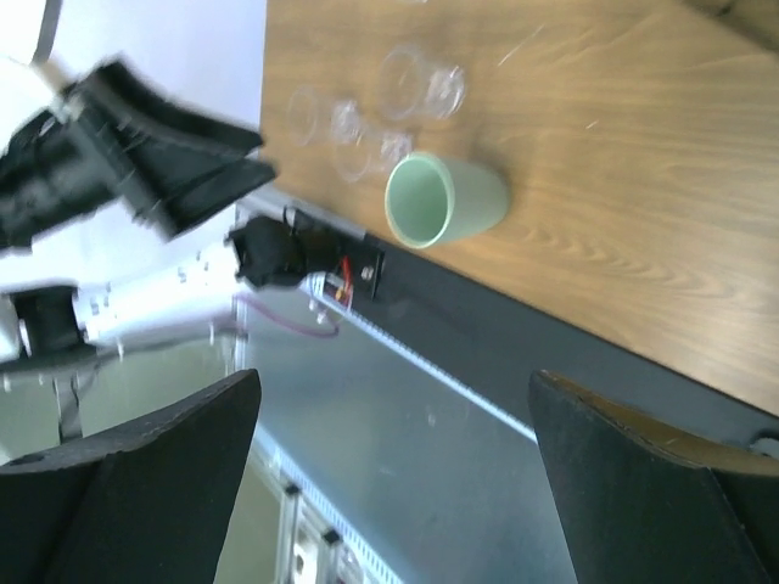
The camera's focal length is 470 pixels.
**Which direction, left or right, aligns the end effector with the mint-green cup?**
right

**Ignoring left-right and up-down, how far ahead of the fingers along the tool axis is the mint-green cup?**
27.1 cm

